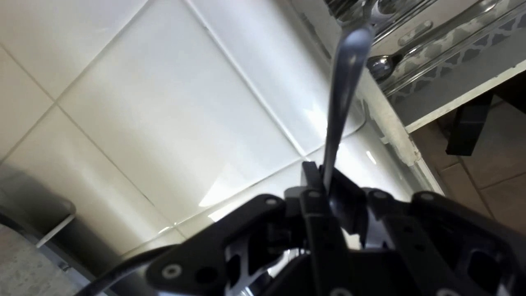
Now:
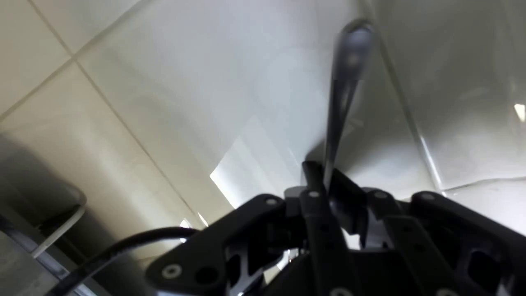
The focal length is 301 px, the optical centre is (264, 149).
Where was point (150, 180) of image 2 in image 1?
[119, 184]
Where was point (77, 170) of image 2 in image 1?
[67, 186]
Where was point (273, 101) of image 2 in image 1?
[186, 113]
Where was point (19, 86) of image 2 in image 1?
[20, 128]
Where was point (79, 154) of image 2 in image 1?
[66, 173]
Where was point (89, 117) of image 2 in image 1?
[71, 144]
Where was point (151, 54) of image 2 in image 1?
[105, 93]
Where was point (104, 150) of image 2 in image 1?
[84, 167]
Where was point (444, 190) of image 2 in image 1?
[306, 156]
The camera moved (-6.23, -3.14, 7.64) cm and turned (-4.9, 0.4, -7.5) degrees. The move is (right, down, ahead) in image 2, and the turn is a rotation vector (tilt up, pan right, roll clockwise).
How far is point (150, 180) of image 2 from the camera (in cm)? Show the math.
Same point in image 1: (119, 184)
Lens distortion: small
Without the rotation = (119, 184) rotated by (4.9, -0.4, 7.5) degrees = (115, 139)
Shift in y = 139 - 180 = -41 px
Pixels from centre = 139 - 149 = -10 px
Depth = (focal length * move down - pixels from centre * move ahead) / shift = (301 * (-3.14) - (-10) * 7.64) / (-41) = (-945.14 - (-76.4)) / (-41) = -868.74 / (-41) = 21.2 cm
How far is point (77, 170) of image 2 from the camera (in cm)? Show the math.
Same point in image 1: (67, 186)
Lens distortion: small
Without the rotation = (67, 186) rotated by (4.9, -0.4, 7.5) degrees = (63, 134)
Shift in y = 134 - 170 = -36 px
Pixels from centre = 134 - 149 = -15 px
Depth = (focal length * move down - pixels from centre * move ahead) / shift = (301 * (-3.14) - (-15) * 7.64) / (-36) = (-945.14 - (-114.6)) / (-36) = -830.54 / (-36) = 23.1 cm
